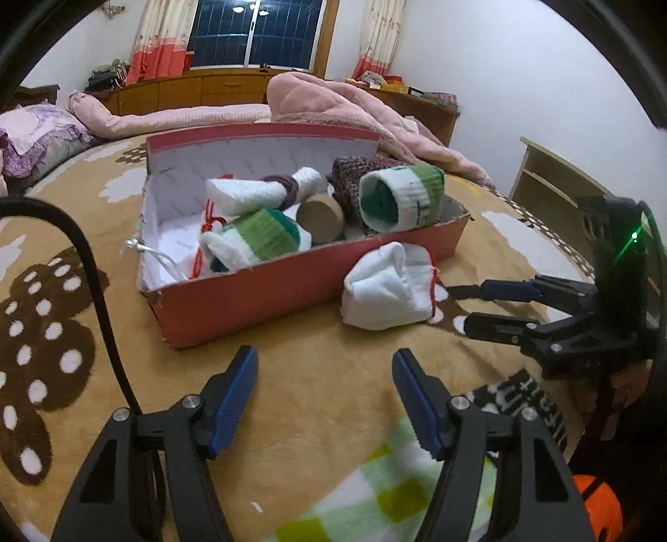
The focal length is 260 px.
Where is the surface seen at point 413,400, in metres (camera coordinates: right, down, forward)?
(0.035, 0.044, 0.087)

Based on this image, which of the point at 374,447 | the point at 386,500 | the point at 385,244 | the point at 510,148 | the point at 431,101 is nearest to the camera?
the point at 386,500

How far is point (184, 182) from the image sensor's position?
210 mm

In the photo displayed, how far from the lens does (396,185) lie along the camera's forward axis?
0.143 m

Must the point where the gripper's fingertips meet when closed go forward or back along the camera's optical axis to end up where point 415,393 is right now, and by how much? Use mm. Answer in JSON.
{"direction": "back", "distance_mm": 46}

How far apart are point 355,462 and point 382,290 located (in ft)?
0.297

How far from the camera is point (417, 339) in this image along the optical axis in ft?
0.524

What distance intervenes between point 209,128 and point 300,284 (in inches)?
7.04

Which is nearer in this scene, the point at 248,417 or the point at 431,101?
the point at 248,417

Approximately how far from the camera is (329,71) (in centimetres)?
197.1

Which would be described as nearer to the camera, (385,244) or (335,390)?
(335,390)

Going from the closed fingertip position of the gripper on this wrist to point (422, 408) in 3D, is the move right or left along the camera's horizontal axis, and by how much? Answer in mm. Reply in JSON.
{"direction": "right", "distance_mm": 35}

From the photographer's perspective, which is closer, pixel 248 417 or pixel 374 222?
pixel 248 417

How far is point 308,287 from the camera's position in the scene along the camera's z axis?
0.148 m

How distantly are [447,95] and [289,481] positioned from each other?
2.312 meters

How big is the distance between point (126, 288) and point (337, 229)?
171 millimetres

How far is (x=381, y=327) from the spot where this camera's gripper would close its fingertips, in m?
0.044

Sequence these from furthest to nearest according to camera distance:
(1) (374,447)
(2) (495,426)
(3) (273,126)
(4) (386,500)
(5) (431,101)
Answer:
(5) (431,101)
(3) (273,126)
(1) (374,447)
(4) (386,500)
(2) (495,426)

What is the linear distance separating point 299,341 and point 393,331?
0.062 meters

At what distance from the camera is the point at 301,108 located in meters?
0.402

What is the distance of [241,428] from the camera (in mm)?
102

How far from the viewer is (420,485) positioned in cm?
8.7

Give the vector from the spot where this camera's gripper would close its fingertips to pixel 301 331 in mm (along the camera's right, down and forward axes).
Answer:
(-12, -7, 22)

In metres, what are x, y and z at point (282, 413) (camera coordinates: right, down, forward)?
(-0.020, 0.062, 0.112)

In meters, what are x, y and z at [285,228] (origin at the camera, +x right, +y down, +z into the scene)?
(-0.020, -0.032, 0.139)

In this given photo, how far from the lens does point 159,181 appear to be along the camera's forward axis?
192 mm

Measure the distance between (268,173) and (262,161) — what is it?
16 millimetres
